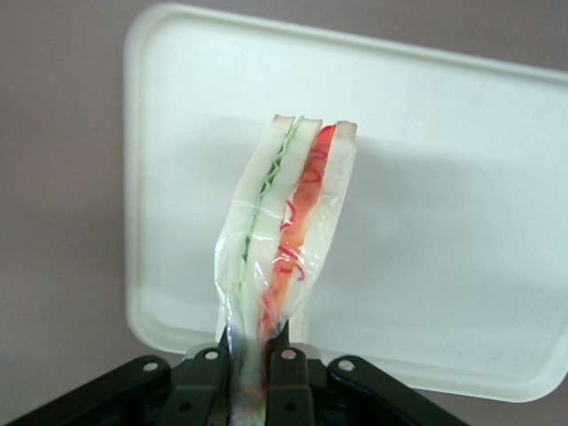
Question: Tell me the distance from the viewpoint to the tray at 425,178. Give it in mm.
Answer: roughly 248 millimetres

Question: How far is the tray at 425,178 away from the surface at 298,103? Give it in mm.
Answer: roughly 105 millimetres

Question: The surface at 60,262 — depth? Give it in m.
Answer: roughly 0.287 metres

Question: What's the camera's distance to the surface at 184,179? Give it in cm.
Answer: roughly 25.6 centimetres

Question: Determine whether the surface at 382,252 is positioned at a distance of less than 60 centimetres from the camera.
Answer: yes

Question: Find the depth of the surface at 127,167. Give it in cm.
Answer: roughly 25.5 centimetres

